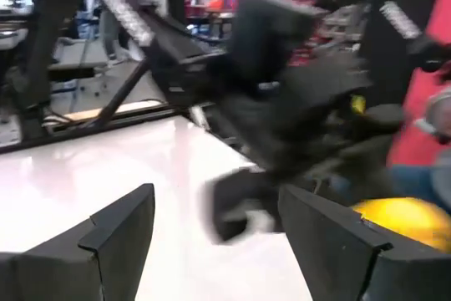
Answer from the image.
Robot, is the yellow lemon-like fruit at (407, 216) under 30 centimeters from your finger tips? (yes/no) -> yes
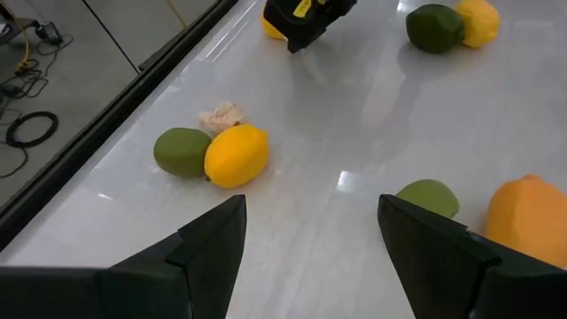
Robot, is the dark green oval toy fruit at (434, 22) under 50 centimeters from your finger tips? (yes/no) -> yes
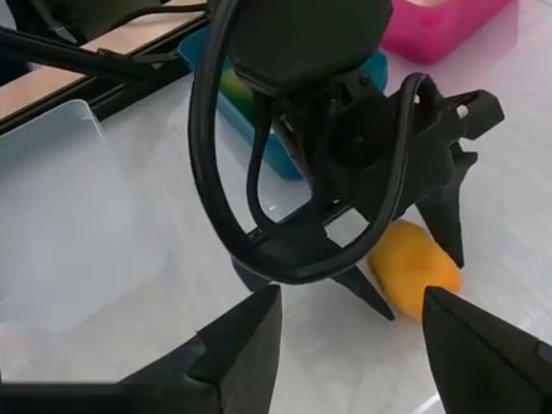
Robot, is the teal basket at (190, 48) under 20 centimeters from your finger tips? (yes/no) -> no
